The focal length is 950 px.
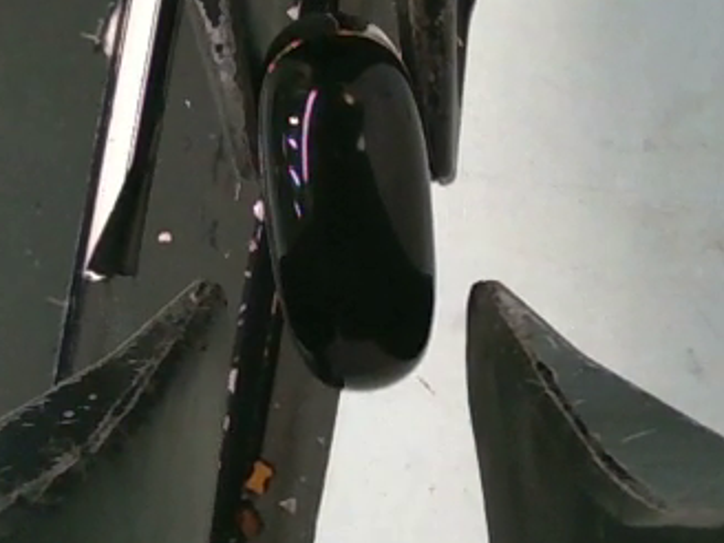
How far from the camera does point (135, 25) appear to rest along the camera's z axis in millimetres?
304

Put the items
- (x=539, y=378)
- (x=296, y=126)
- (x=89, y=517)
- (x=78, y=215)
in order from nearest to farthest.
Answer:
(x=89, y=517)
(x=539, y=378)
(x=296, y=126)
(x=78, y=215)

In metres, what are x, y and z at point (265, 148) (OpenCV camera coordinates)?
(-0.013, -0.017, 0.128)

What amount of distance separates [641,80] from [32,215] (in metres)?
0.199

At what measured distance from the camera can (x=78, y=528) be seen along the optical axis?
69 millimetres

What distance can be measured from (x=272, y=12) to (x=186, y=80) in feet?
0.531

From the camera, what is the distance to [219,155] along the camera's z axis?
299mm

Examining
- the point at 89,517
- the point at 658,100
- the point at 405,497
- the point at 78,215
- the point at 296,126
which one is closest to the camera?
the point at 89,517

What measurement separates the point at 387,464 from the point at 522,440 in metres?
0.199

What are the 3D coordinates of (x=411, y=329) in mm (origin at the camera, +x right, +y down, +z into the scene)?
(7, 8, 132)

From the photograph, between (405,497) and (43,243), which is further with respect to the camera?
(43,243)

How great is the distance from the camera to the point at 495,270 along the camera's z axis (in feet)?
0.913

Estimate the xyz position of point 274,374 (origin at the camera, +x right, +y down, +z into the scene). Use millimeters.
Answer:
(-28, 31, 302)

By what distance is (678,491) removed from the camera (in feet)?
0.236

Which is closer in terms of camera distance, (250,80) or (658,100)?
(250,80)

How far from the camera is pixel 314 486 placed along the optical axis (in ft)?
0.981

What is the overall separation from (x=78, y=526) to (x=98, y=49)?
264mm

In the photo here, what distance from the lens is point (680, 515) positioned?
6.2 centimetres

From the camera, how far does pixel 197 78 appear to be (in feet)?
0.986

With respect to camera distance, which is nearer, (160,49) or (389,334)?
(389,334)

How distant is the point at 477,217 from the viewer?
0.916 ft

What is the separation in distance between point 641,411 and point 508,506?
19mm
